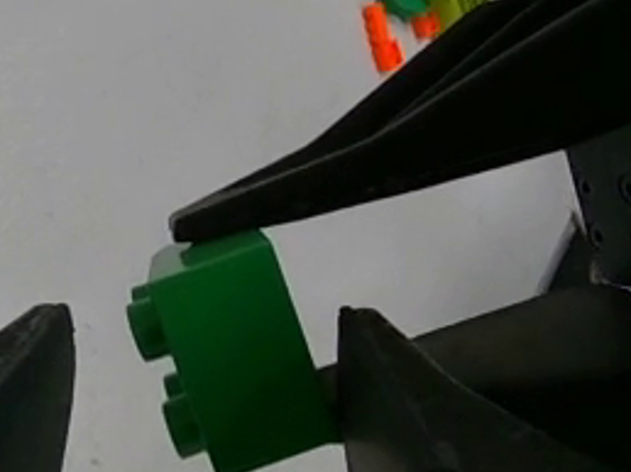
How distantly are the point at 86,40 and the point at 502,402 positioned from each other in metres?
0.322

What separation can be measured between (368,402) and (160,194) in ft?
1.106

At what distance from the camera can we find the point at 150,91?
0.442 m

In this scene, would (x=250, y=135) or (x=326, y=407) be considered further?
(x=250, y=135)

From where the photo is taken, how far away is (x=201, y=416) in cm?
13.7

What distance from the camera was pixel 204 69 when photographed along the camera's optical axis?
1.544 ft

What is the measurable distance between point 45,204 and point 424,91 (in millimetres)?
253

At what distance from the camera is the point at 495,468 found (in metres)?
0.085

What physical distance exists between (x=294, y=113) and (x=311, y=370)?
391 millimetres

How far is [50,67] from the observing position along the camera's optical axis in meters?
0.400

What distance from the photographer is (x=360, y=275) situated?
554 mm

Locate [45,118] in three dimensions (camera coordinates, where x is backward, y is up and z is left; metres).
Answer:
(-0.396, 0.050, 0.114)

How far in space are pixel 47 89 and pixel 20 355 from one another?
0.993ft

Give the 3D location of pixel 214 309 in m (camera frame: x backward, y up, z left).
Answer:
(-0.135, -0.010, 0.015)

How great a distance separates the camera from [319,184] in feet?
0.484

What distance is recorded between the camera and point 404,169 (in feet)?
0.465

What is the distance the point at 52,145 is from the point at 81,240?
0.043 m

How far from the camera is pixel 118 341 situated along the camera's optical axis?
0.416m

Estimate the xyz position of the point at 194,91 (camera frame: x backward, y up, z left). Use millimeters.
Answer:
(-465, 71, 60)
